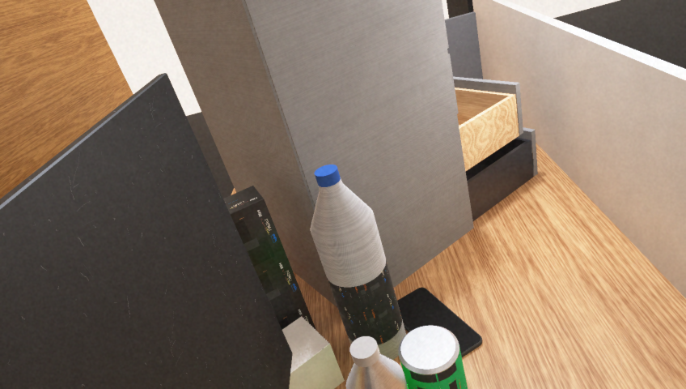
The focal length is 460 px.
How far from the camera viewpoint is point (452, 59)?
1502 millimetres

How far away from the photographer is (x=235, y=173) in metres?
0.94

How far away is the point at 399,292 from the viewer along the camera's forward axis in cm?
81.4

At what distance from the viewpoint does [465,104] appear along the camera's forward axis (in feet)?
3.30

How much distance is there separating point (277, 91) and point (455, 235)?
0.47 meters

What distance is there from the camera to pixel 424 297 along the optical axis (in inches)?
30.62

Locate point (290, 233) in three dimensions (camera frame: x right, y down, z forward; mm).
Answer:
(-96, 71, 839)

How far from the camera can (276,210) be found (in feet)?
2.75

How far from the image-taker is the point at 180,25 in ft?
2.52

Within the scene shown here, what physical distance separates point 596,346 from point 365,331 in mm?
313

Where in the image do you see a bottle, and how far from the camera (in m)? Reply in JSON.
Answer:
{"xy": [355, 263], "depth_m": 0.602}

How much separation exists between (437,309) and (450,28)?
1018 mm

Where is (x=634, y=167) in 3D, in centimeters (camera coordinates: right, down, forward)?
(44.6, -4.1, 70.8)

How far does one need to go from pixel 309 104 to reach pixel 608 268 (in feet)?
1.76

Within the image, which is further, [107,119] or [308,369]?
[308,369]

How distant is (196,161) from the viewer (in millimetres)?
420

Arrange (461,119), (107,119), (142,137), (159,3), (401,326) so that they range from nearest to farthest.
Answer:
1. (107,119)
2. (142,137)
3. (401,326)
4. (159,3)
5. (461,119)

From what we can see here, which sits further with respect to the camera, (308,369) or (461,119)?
(461,119)
